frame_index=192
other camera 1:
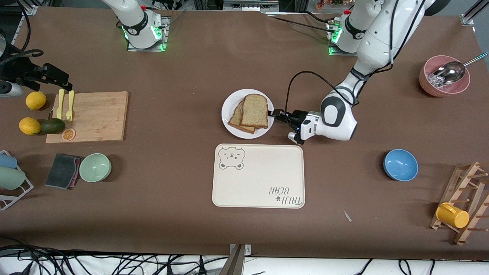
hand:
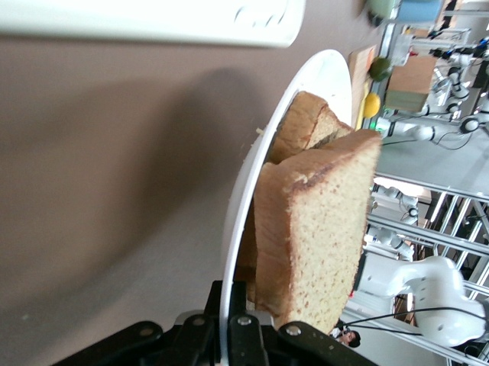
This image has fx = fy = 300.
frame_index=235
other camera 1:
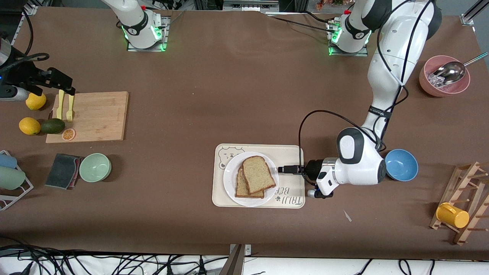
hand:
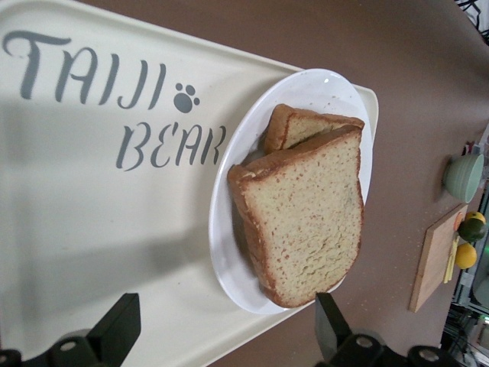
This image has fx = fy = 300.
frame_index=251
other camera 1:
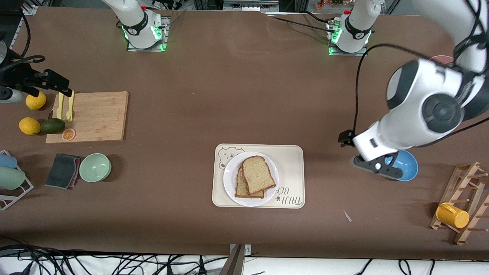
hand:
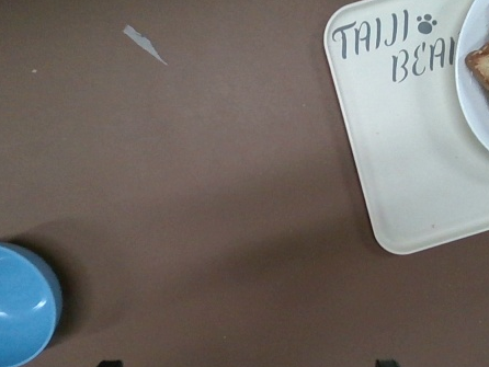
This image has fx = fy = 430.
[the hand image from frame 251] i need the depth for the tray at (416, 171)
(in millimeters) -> 443 mm
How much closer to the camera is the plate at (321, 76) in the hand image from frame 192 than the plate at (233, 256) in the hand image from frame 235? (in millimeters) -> 38 mm
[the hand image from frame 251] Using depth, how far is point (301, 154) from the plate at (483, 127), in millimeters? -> 184 mm
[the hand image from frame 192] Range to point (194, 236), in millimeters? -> 232 mm
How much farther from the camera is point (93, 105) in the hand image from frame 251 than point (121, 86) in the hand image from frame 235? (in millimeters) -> 283 mm
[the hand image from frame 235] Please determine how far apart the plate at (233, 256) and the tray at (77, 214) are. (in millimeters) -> 117 mm
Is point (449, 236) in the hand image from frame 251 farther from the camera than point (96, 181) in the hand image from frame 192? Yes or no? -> yes
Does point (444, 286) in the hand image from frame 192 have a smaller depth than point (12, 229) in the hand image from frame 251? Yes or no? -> no
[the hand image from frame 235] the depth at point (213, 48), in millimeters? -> 201 mm
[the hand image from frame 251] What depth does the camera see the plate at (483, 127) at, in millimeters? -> 409 mm
